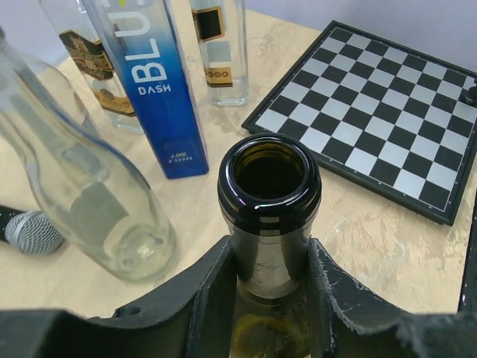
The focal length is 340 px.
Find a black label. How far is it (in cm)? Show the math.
Location: (87, 51)
Opposite edges: (76, 33), (104, 79)
Apparent size = sqrt((104 - 76)^2 + (79 - 33)^2) = 54 px
Actual size ≈ 5.9 cm
Distance from the camera = focal length * actual size / apparent size = 340 * 5.9 / 54 = 37.1 cm
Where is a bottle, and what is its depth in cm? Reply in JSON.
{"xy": [94, 196], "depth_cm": 25.0}
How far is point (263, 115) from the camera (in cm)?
50.1
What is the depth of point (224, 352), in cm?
11.4
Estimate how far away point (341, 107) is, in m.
0.52
